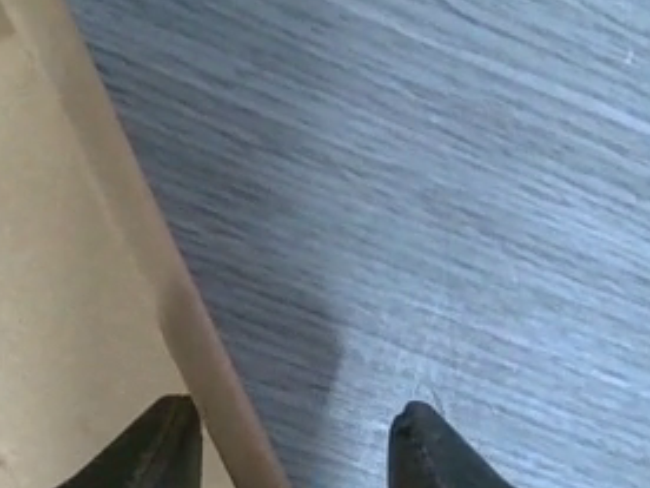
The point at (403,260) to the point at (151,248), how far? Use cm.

4.3 centimeters

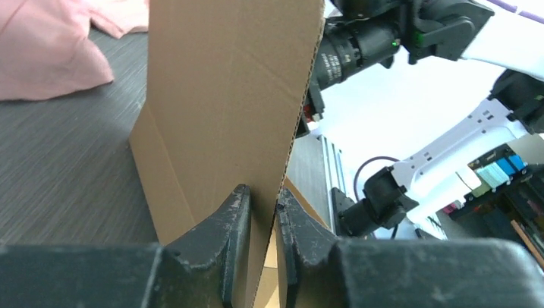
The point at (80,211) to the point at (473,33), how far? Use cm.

42.8 centimeters

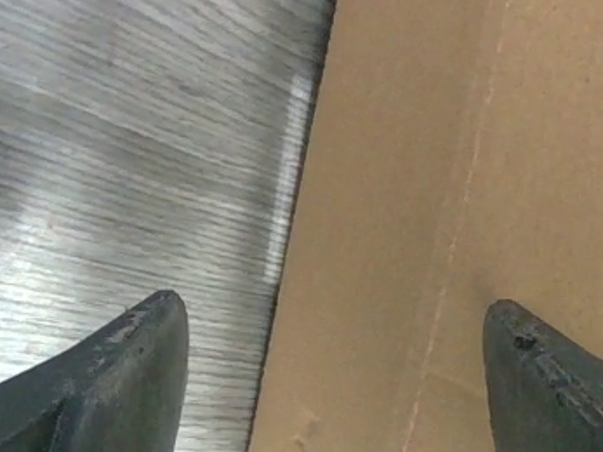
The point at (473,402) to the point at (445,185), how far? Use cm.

4.7 centimeters

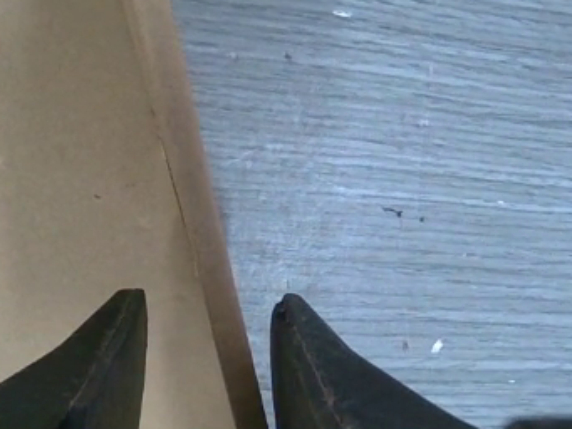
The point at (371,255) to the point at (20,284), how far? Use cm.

8.7 centimeters

